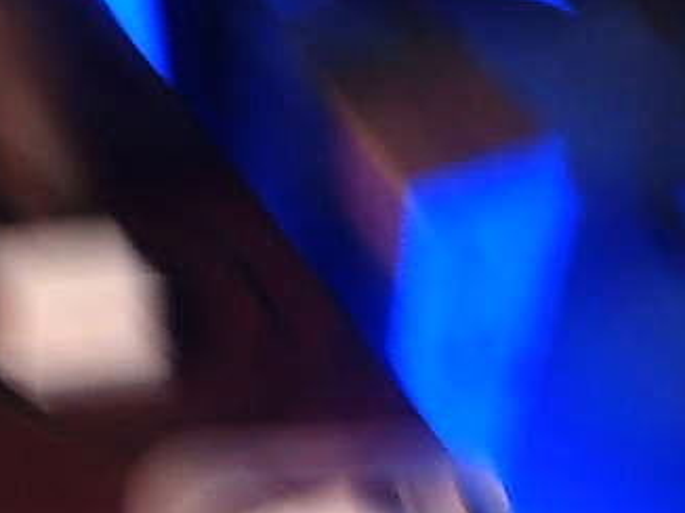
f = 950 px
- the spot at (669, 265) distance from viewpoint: 158.0 centimetres
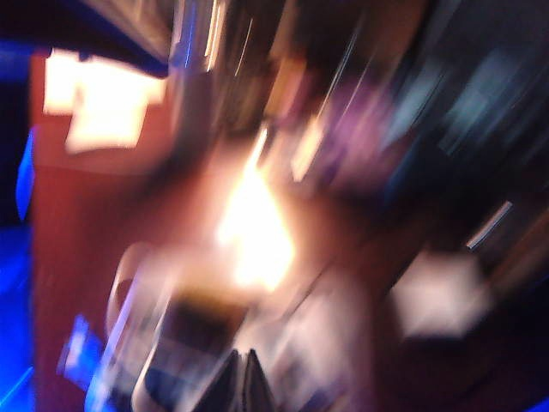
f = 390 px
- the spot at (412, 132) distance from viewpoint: 84.4 centimetres
